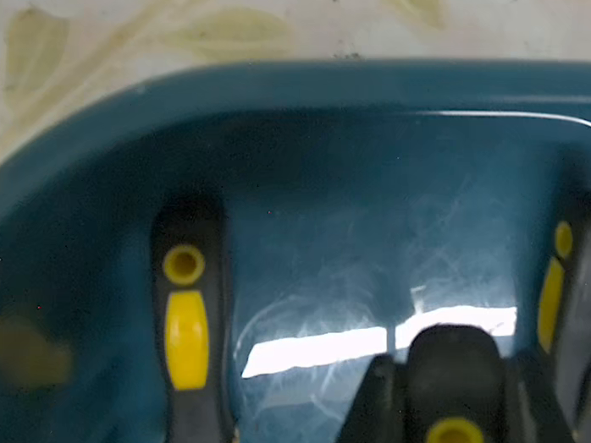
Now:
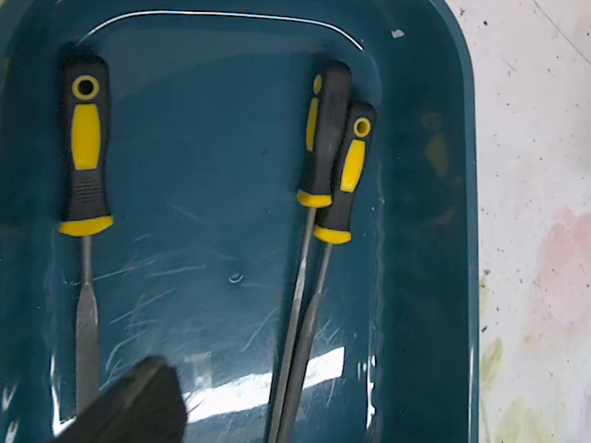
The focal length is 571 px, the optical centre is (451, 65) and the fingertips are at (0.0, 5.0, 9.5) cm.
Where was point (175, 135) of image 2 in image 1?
[330, 307]
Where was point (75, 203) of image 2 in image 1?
[179, 434]
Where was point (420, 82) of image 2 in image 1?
out of view
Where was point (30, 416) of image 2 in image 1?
out of view
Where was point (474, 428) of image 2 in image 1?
out of view
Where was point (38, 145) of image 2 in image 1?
[124, 342]
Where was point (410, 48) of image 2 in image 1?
out of view
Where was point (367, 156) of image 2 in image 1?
out of view
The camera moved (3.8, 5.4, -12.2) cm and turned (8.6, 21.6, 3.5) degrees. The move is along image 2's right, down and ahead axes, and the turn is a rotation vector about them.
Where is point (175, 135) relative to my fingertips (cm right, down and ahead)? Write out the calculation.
Match in image 1: (330, 307)
Lens distortion: small
Without the rotation = (330, 307) rotated by (-8.6, -21.6, -3.5) degrees = (71, 490)
Shift in y = 490 - 135 = 355 px
Pixels from centre = 490 - 65 = 425 px
Depth = (focal length * move down - pixels from centre * move ahead) / shift = (571 * 5.4 - 425 * (-12.2)) / 355 = (3083.4 - (-5185)) / 355 = 8268.4 / 355 = 23.3 cm
Right of the camera ≈ -11.3 cm
Down from the camera ≈ 2.7 cm
From the fingertips = (right, down, depth) - fingertips = (-11.3, 2.7, 23.3) - (0.0, 5.0, 9.5) = (-11.3, -2.3, 13.8) cm
Between the fingers? no
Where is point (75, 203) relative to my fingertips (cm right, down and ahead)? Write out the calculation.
Match in image 1: (179, 434)
Lens distortion: small
Without the rotation = (179, 434) rotated by (-8.6, -21.6, -3.5) degrees = (-201, 771)
Shift in y = 771 - 203 = 568 px
Pixels from centre = 771 - 65 = 706 px
Depth = (focal length * move down - pixels from centre * move ahead) / shift = (571 * 5.4 - 706 * (-12.2)) / 568 = (3083.4 - (-8613.2)) / 568 = 11696.6 / 568 = 20.6 cm
Right of the camera ≈ -13.6 cm
Down from the camera ≈ 4.7 cm
From the fingertips = (right, down, depth) - fingertips = (-13.6, 4.7, 20.6) - (0.0, 5.0, 9.5) = (-13.6, -0.3, 11.1) cm
Between the fingers? no
